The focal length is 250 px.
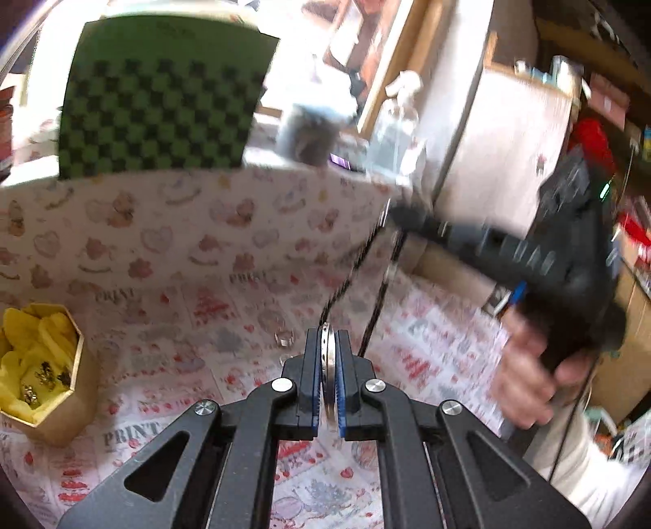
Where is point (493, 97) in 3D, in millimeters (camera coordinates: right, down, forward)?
(336, -345, 317)

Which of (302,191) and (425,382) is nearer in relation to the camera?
(425,382)

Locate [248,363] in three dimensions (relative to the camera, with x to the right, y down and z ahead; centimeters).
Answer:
(-6.8, 8.3, 20.9)

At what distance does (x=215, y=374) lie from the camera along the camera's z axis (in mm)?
186

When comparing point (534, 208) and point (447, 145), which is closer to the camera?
point (534, 208)

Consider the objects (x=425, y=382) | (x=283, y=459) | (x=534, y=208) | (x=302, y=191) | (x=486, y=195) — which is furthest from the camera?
(x=486, y=195)

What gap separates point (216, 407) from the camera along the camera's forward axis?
6.6 centimetres

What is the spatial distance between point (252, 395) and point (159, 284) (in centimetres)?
24.0

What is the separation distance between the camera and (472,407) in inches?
8.80

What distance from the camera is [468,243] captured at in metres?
0.127

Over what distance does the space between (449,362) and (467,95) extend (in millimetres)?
505

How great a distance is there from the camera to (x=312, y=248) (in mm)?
366

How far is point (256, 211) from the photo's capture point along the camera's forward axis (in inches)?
10.65

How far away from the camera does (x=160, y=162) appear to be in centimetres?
15.5

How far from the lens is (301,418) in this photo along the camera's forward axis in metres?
0.070

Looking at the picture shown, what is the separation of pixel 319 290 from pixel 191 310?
16.6cm

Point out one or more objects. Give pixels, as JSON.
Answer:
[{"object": "silver bangle", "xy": [326, 366]}, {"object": "gold box", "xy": [61, 411]}, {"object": "patterned cloth", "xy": [130, 433]}]

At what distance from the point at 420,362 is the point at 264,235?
0.801 feet
